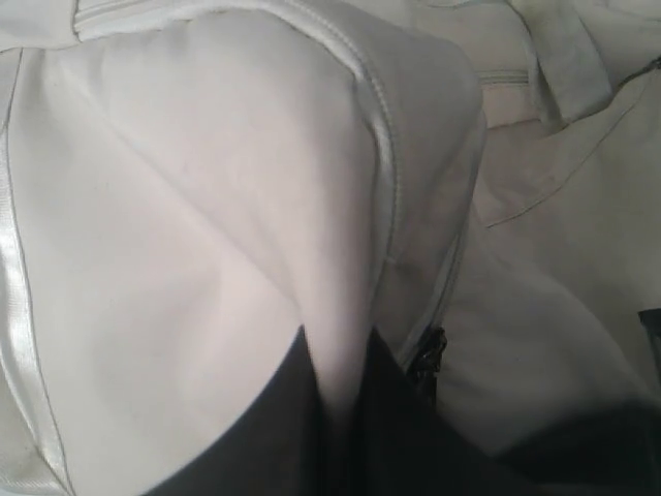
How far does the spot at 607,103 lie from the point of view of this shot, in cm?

The camera is 38 cm from the spot at 607,103.

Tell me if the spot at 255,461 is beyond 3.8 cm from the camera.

yep

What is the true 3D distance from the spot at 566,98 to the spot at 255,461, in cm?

The distance is about 39 cm.

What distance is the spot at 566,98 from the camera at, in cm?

The spot at 566,98 sits about 38 cm away.

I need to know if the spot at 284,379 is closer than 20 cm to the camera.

yep

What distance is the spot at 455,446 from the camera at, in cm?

Estimated at 7 cm.

